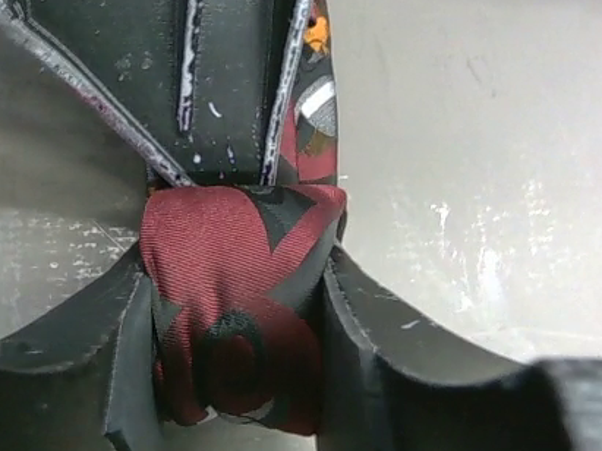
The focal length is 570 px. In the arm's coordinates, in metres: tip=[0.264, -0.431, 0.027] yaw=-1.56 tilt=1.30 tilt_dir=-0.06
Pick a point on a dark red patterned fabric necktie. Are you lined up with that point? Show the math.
Dark red patterned fabric necktie: pixel (236, 255)
Spot straight below the gripper: (239, 241)
Offset right in the image: about -0.008 m
Offset up in the image: about -0.014 m
Image right, in the arm's axes = (cos(yaw), sin(yaw)) = (cos(-1.56), sin(-1.56)) = (0.011, -1.000)
Image up, in the arm's axes = (-sin(yaw), cos(yaw)) = (1.000, 0.011)
Move = offset right * image right + offset up * image up = -0.008 * (0.011, -1.000) + (-0.014) * (1.000, 0.011) = (-0.014, 0.008) m
New position = tip + move = (0.264, -0.431) + (-0.014, 0.008) = (0.250, -0.423) m
Length of the move = sqrt((-0.014)^2 + 0.008^2) = 0.016 m
Lined up (within 0.02 m)? 0.016 < 0.02, so yes
